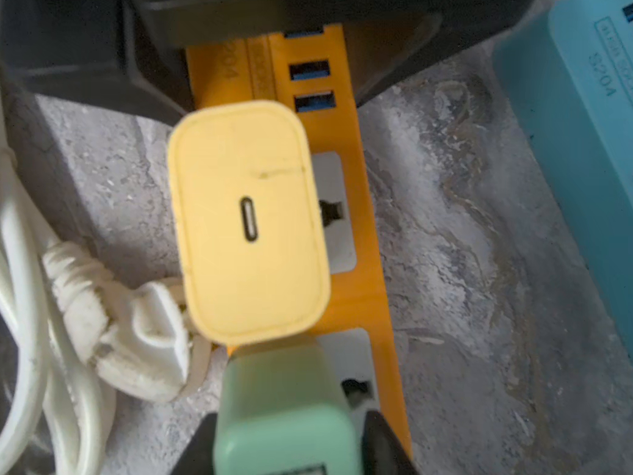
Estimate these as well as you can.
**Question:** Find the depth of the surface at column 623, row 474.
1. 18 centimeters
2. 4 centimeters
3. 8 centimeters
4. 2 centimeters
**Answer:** 1. 18 centimeters

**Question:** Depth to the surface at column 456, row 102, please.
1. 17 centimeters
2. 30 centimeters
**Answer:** 1. 17 centimeters

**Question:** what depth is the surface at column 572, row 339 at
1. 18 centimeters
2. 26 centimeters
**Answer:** 1. 18 centimeters

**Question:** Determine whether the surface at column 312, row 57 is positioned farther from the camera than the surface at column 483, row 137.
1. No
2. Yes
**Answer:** 1. No

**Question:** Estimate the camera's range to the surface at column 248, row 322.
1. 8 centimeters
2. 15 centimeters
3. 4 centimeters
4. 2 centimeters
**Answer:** 1. 8 centimeters

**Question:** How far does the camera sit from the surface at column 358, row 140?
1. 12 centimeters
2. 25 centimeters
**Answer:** 1. 12 centimeters

